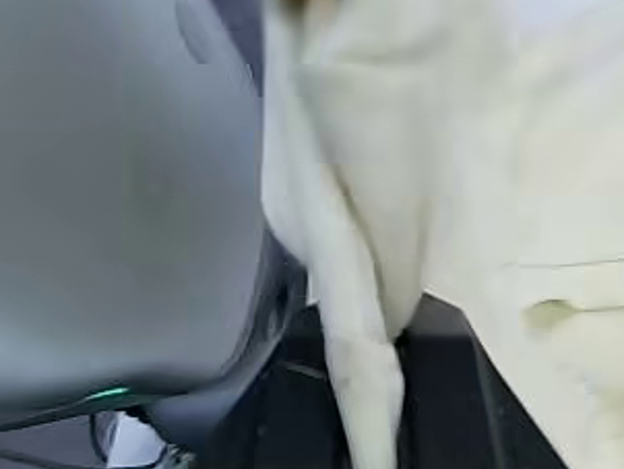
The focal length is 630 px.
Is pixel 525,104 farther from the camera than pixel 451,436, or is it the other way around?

Probably pixel 525,104.

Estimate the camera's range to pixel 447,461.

I'd say 2.3 inches.

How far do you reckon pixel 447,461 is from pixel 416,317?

Roughly 0.7 inches in a straight line.

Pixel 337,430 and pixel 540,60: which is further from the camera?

That's pixel 540,60.

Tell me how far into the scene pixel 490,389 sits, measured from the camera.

2.5 inches, roughly.

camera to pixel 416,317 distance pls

Maybe 2.8 inches.

